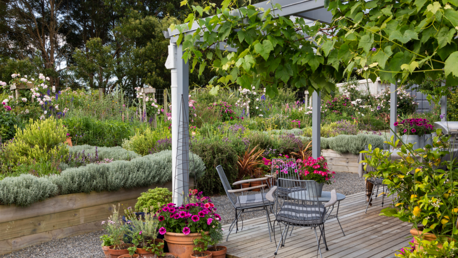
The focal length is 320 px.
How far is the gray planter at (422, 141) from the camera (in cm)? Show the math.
Endpoints: (422, 135), (422, 148)
True size ≈ 19.0 cm
Size in pixels = 148 - 135 = 13 px
Depth = focal length · true size / size in pixels = 320 · 19.0 / 13 = 467.7 cm
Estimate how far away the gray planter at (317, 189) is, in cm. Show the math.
Endpoints: (314, 181), (314, 197)
True size ≈ 16.8 cm
Size in pixels = 197 - 181 = 16 px
Depth = focal length · true size / size in pixels = 320 · 16.8 / 16 = 336.0 cm
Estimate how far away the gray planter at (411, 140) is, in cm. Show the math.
Endpoints: (402, 140), (419, 140)
True size ≈ 25.3 cm
Size in pixels = 419 - 402 = 17 px
Depth = focal length · true size / size in pixels = 320 · 25.3 / 17 = 476.2 cm
